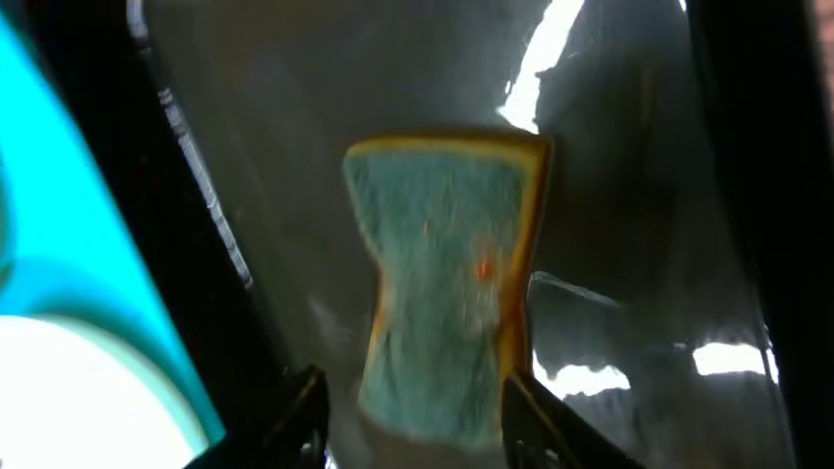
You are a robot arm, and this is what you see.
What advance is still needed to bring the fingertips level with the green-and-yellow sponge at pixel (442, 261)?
35 millimetres.
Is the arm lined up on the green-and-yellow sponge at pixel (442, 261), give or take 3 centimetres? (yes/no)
Yes.
